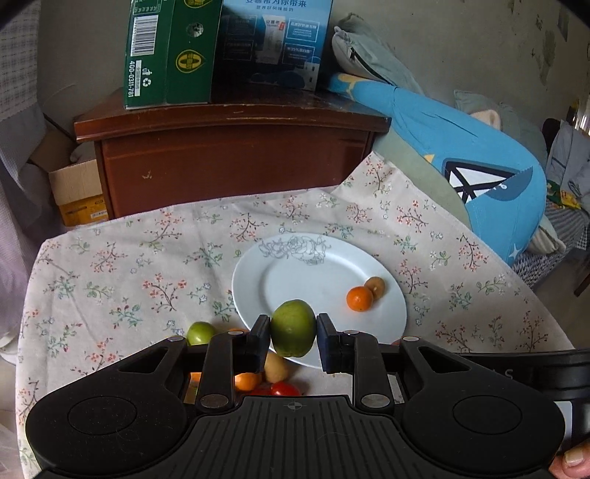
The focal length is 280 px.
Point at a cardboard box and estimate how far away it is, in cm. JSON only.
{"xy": [173, 35], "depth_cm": 22.2}
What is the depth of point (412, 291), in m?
0.357
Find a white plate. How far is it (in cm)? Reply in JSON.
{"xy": [314, 268], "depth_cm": 35.4}
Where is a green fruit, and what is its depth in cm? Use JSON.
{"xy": [294, 325], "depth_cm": 14.0}
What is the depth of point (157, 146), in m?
0.318
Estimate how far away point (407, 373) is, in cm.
8.2
